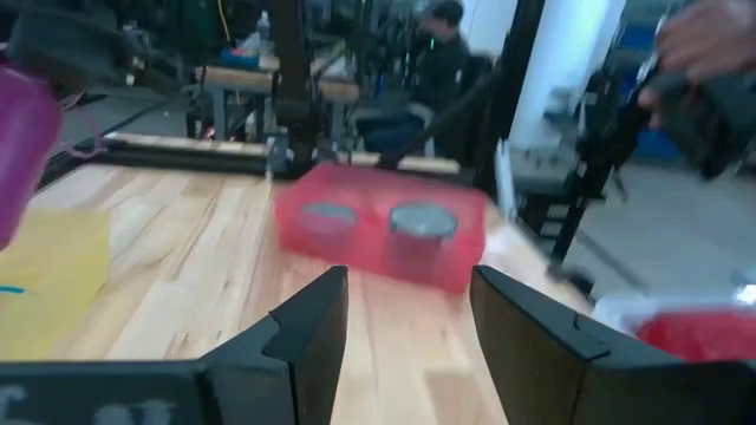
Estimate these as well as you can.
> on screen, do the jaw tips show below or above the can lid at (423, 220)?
below
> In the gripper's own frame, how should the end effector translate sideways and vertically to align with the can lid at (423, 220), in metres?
0.041 m right and 0.108 m down
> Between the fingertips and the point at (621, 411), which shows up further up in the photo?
the fingertips
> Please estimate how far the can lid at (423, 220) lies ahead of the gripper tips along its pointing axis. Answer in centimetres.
~34.0 cm
